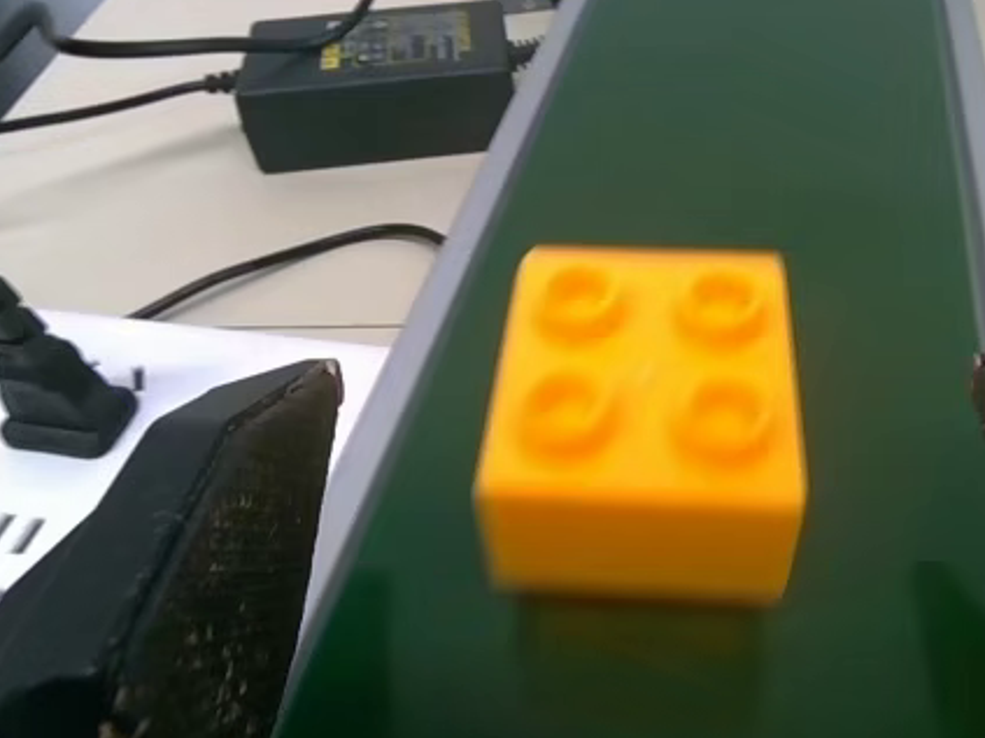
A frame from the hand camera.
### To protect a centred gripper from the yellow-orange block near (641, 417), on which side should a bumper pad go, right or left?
right

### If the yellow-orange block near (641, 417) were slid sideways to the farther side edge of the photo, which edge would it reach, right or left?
left

